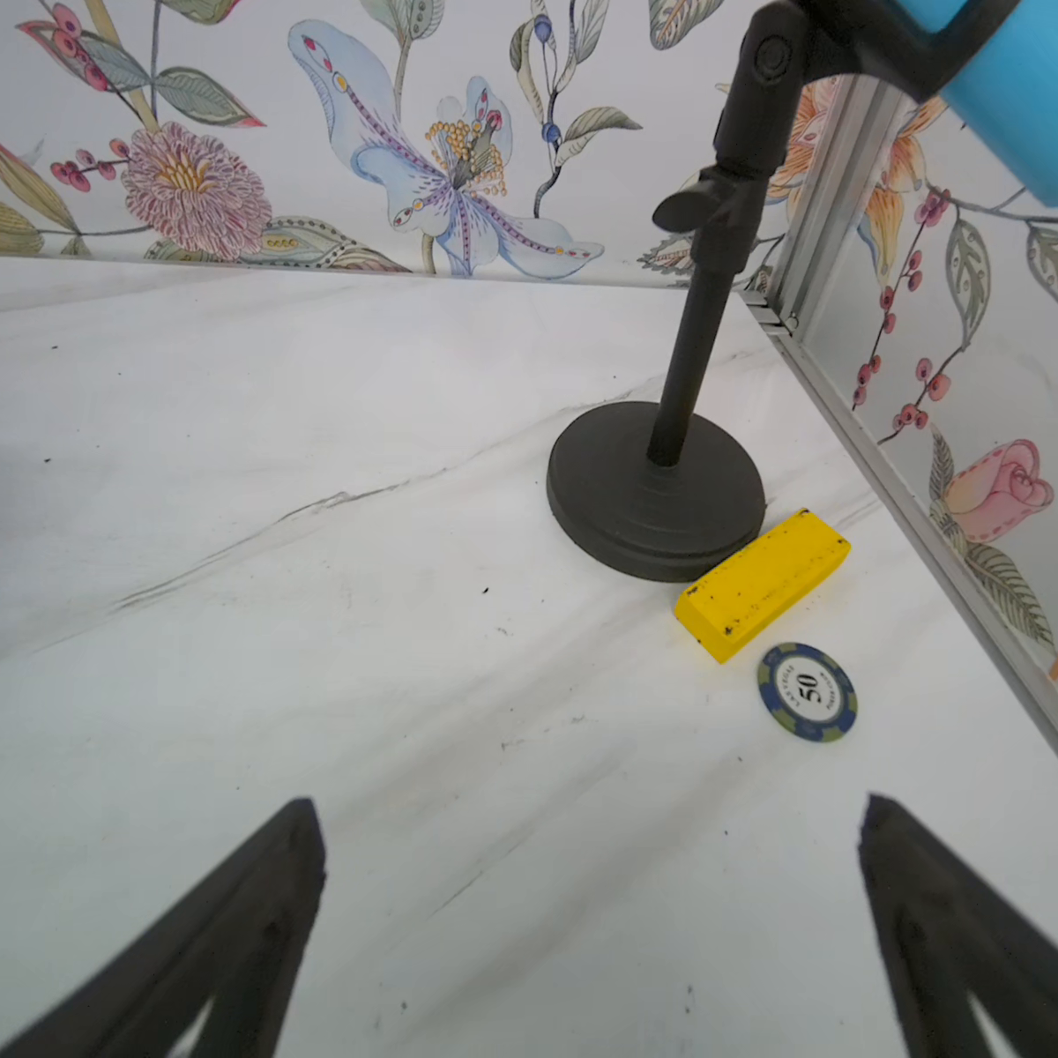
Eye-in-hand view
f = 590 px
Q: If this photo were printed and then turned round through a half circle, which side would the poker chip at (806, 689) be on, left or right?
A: Left.
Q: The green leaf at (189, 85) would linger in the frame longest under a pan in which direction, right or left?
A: Left.
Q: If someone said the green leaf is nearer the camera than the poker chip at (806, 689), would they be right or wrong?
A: Wrong.
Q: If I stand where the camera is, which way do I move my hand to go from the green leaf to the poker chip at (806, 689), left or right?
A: Right.
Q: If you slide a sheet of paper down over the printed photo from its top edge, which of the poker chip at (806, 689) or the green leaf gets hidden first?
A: The green leaf.
